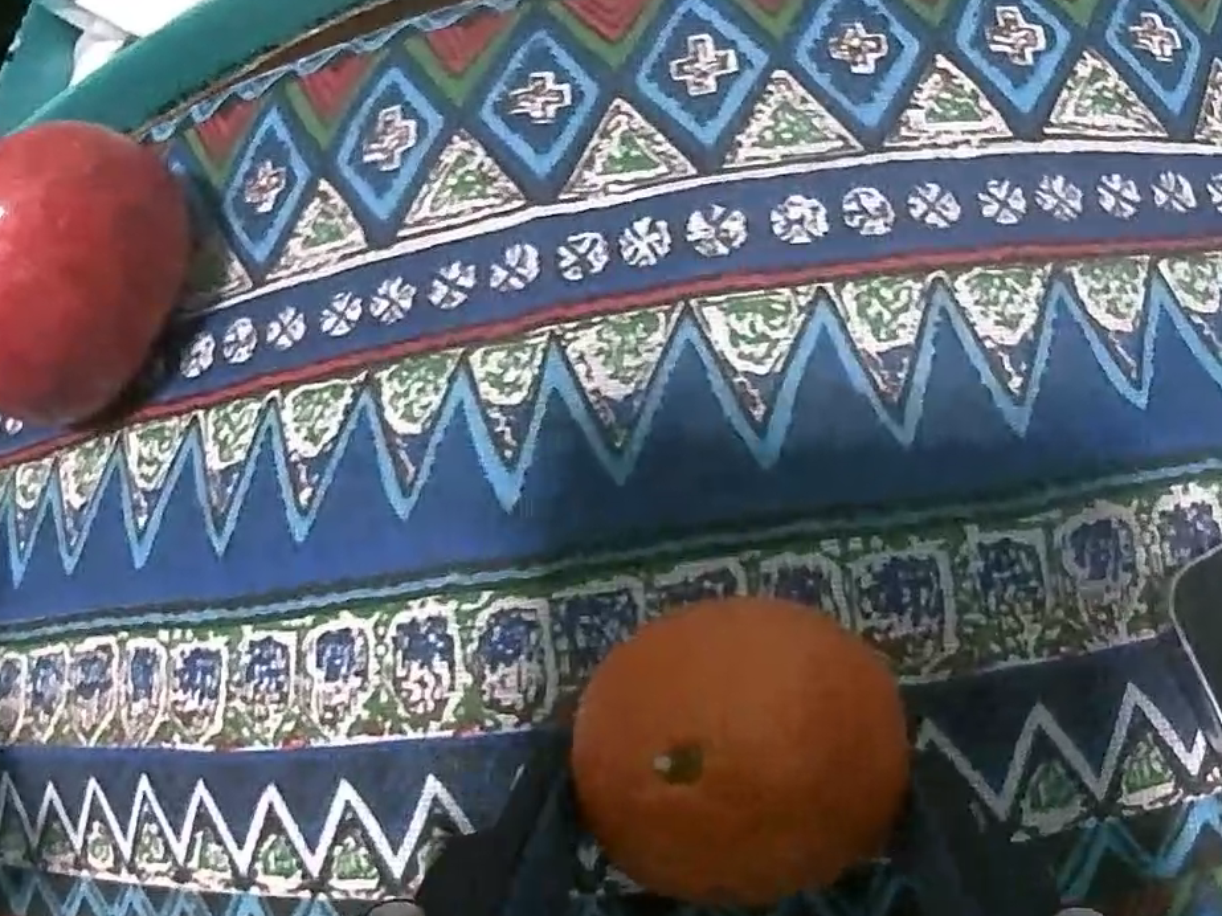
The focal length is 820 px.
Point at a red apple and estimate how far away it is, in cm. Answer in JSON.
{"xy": [61, 262], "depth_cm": 11.7}
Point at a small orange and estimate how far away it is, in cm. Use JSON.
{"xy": [738, 740], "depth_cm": 9.2}
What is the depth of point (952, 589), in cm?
13.8
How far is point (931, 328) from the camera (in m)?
0.148
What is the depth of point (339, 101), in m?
0.160
